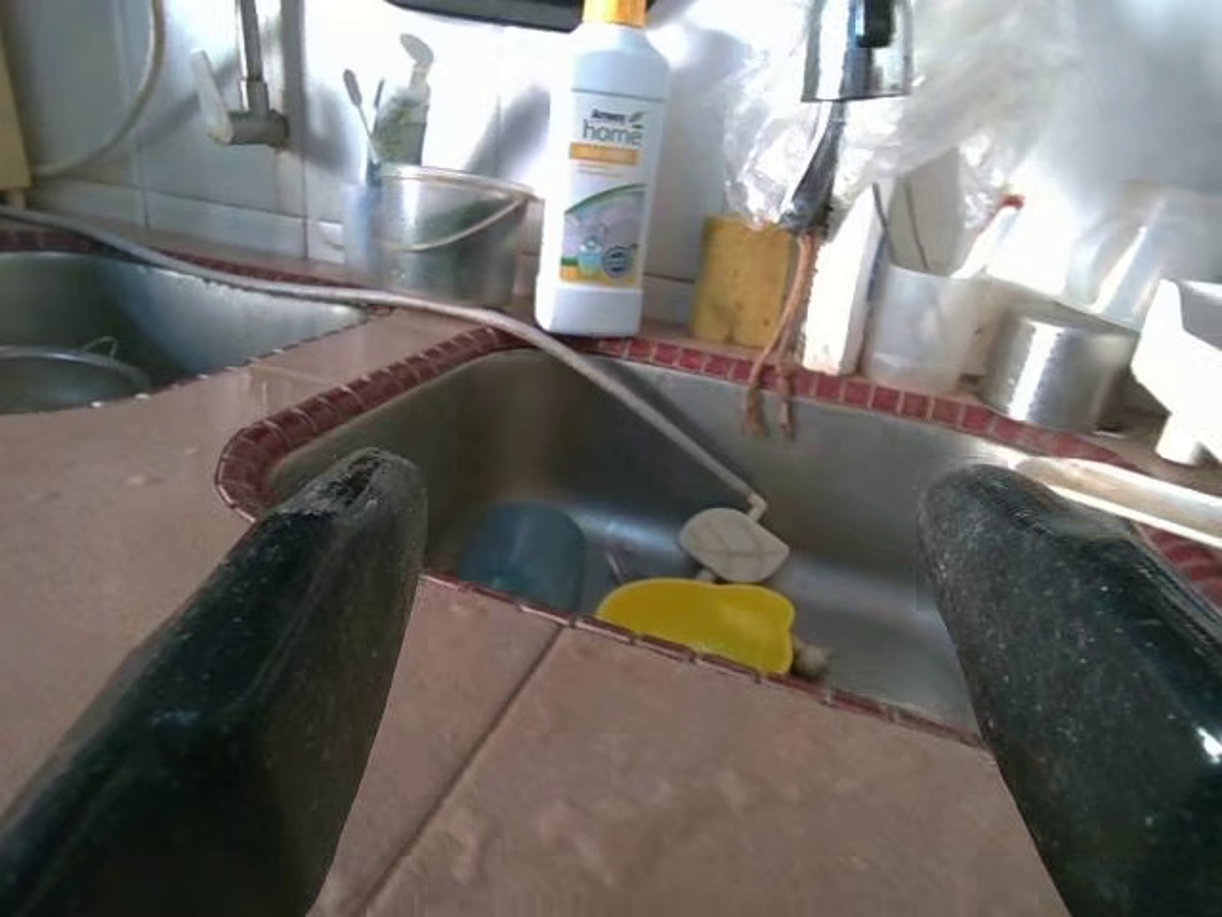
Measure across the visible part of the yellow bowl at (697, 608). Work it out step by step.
Actual span ≈ 10.0 cm
Endpoints: (624, 586), (788, 637)
Span in pixels = √((788 − 624)² + (637 − 586)²) = 172 px
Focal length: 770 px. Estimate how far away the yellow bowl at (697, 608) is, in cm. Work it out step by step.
Depth = focal length × actual span ÷ span in pixels = 770 × 10.0 ÷ 172 = 44.8 cm
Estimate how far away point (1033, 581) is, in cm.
7.7
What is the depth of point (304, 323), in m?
0.65
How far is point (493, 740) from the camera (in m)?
0.20
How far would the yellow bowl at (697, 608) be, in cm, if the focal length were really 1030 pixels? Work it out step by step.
Depth = focal length × actual span ÷ span in pixels = 1030 × 10.0 ÷ 172 = 59.9 cm
